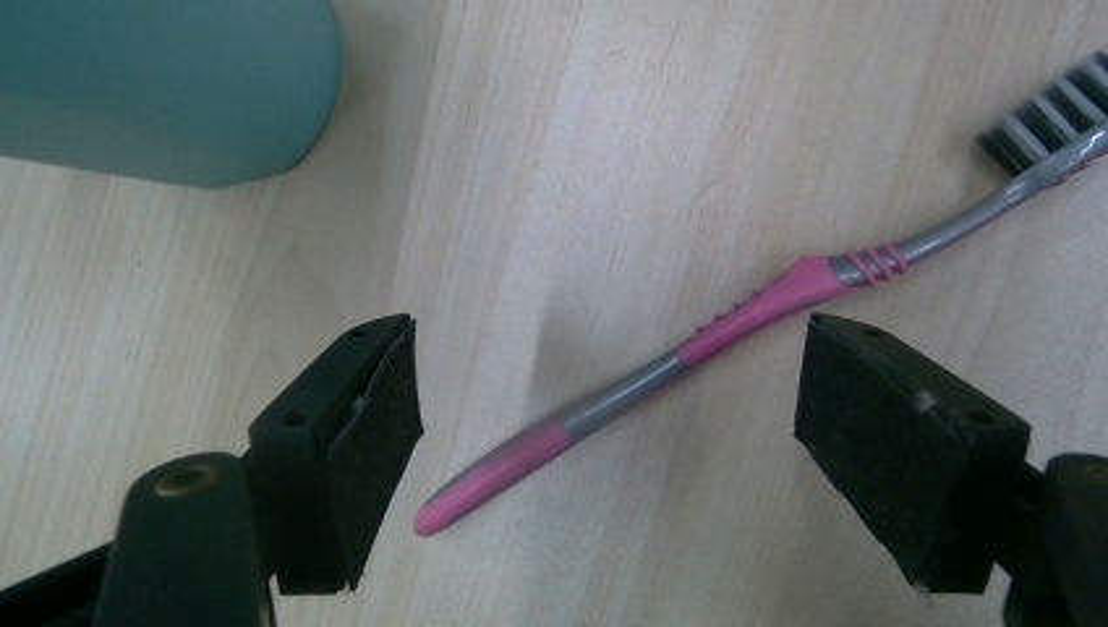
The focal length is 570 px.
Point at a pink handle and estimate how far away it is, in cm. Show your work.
Pixel: (806, 286)
Edges: (688, 339), (830, 272)
Span in pixels = √((830 - 688)² + (339 - 272)²) = 157 px
True span ≈ 3.3 cm
Distance from the camera = focal length · true span / span in pixels = 570 · 3.3 / 157 = 12.0 cm
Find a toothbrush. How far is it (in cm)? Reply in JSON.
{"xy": [1049, 137], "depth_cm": 11.7}
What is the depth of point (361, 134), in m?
0.159
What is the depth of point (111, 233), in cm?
17.9
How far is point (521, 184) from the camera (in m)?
0.149
